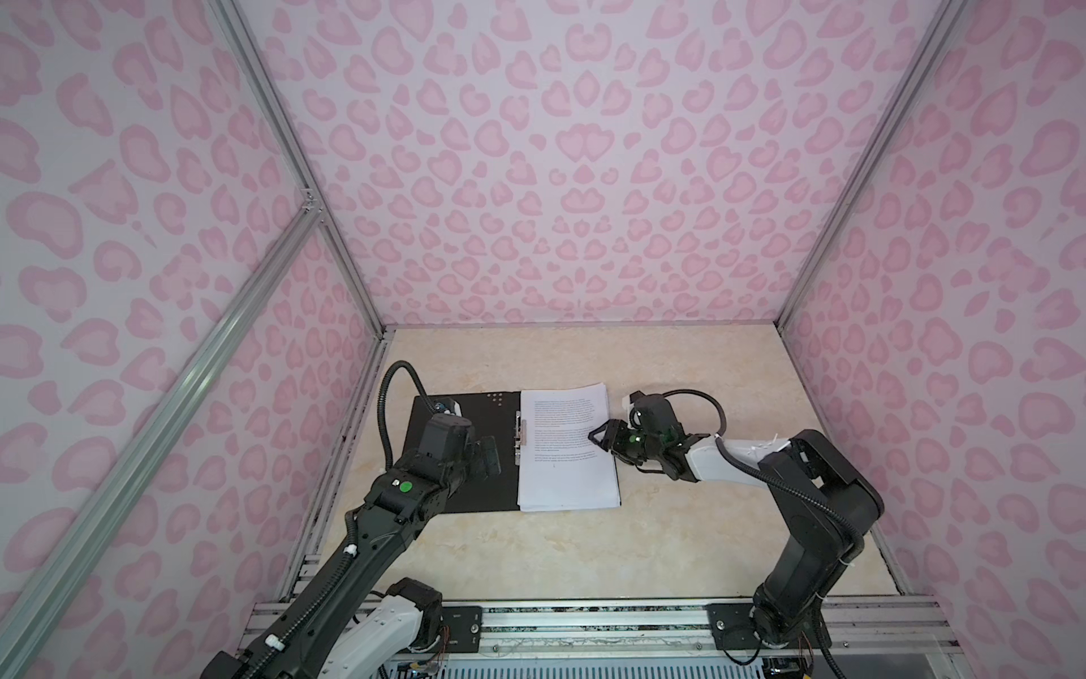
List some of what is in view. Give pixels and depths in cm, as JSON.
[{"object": "aluminium frame strut", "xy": [158, 429], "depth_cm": 56.3}]
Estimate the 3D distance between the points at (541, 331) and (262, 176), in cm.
71.1
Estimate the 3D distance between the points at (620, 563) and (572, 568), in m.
0.09
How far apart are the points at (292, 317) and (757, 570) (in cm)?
107.6
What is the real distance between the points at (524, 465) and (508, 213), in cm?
58.9
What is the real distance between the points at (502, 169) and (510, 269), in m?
0.26
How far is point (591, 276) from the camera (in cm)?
114.5
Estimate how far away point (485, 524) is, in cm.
87.7
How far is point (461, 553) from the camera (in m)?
0.84
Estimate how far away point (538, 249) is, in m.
1.08
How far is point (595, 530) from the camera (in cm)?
86.6
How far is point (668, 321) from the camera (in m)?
1.26
